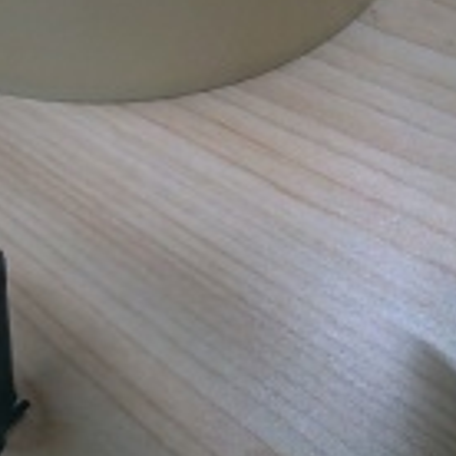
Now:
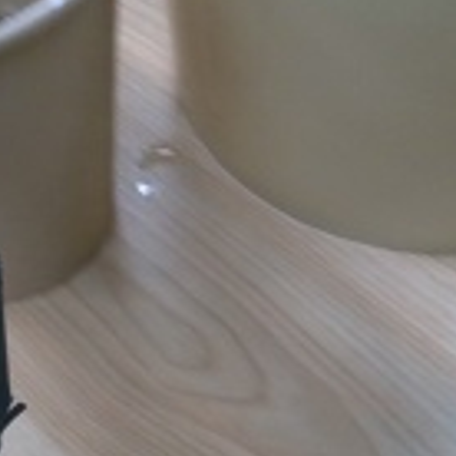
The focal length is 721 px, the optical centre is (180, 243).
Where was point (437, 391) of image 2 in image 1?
[107, 272]
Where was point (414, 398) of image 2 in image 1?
[75, 284]
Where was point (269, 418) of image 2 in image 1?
out of view
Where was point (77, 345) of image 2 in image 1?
out of view
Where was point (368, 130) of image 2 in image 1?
out of view
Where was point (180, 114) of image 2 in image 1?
out of view
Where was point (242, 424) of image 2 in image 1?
out of view
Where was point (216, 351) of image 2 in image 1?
out of view
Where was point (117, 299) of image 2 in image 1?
out of view
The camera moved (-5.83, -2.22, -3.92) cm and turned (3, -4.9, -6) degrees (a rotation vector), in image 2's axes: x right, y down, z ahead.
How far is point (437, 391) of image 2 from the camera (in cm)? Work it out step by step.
Match in image 1: (107, 272)
Lens distortion: small
Corrected for the turn = (107, 272) rotated by (-3, 4.9, 6) degrees = (164, 305)
Disparity in x = 164 - 437 = -273 px
Pixels from centre = 164 - 180 = -16 px
Depth = (focal length × move right - pixels from centre × move ahead) / disparity = (721 × (-5.83) - (-16) × (-3.92)) / (-273) = (-4203.43 - 62.72) / (-273) = -4266.15 / (-273) = 15.6 cm
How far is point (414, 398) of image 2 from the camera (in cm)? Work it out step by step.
Match in image 1: (75, 284)
Lens distortion: small
Corrected for the turn = (75, 284) rotated by (-3, 4.9, 6) degrees = (131, 313)
Disparity in x = 131 - 414 = -283 px
Pixels from centre = 131 - 180 = -49 px
Depth = (focal length × move right - pixels from centre × move ahead) / disparity = (721 × (-5.83) - (-49) × (-3.92)) / (-283) = (-4203.43 - 192.08) / (-283) = -4395.51 / (-283) = 15.5 cm
